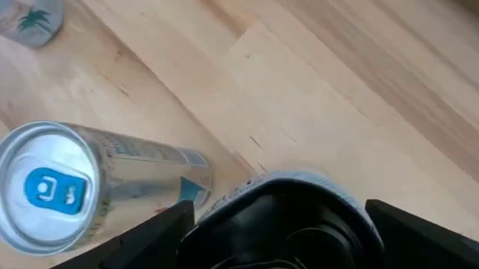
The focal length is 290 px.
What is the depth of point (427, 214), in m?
0.209
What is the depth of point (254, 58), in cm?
23.7
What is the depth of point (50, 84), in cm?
27.1
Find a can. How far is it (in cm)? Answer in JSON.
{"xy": [81, 180], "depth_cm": 10.8}
